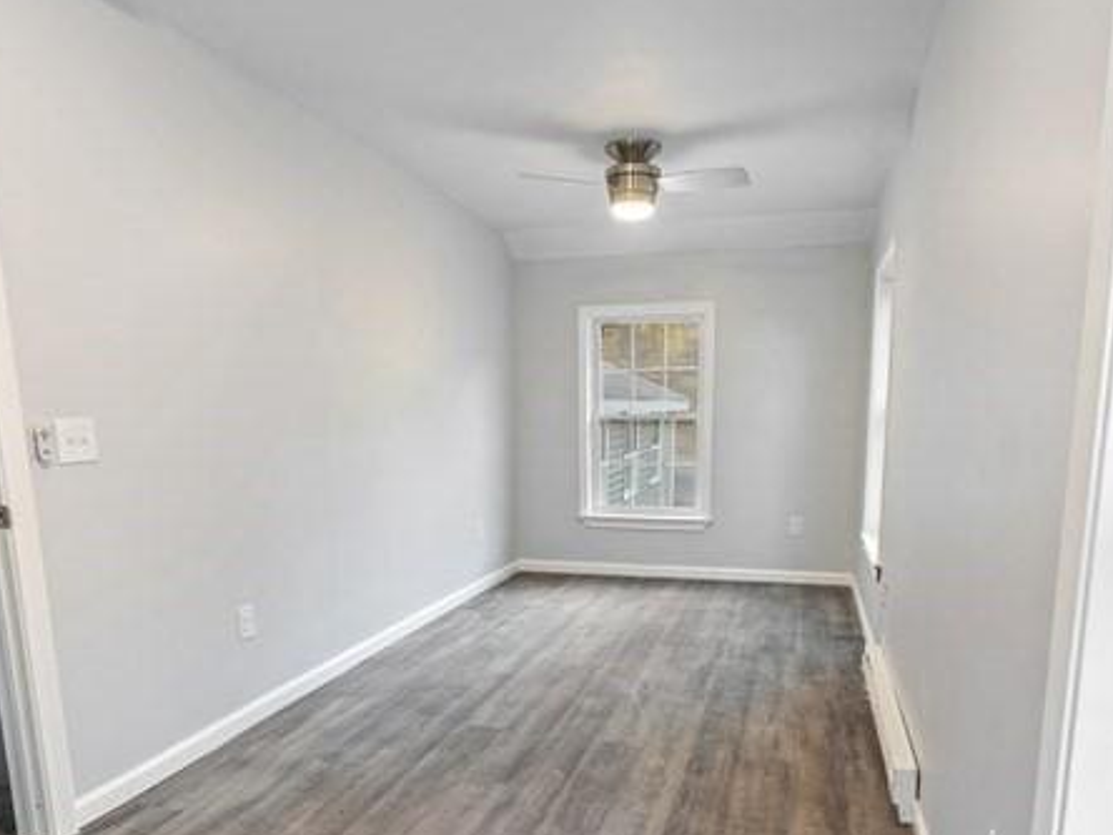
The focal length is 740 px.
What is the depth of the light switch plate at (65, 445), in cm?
210.5
